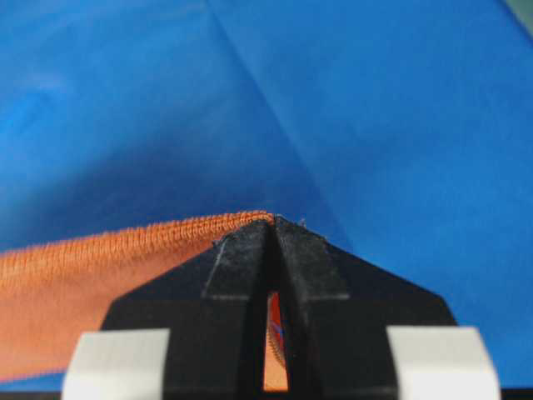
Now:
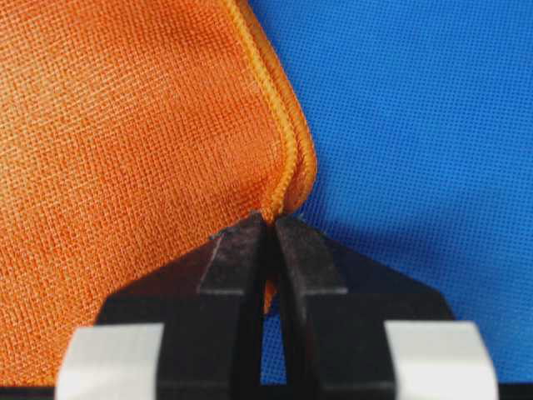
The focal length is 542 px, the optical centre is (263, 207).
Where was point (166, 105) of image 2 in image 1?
hidden
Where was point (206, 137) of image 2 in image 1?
hidden
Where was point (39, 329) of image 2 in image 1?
out of view
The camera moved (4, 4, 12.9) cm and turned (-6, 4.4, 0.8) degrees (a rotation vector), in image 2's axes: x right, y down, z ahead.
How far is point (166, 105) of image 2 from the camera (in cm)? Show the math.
Same point in image 1: hidden, so can't triangulate
Depth by eye ≈ 17.1 cm
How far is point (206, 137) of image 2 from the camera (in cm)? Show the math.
Same point in image 1: hidden, so can't triangulate
Depth by eye ≈ 17.1 cm
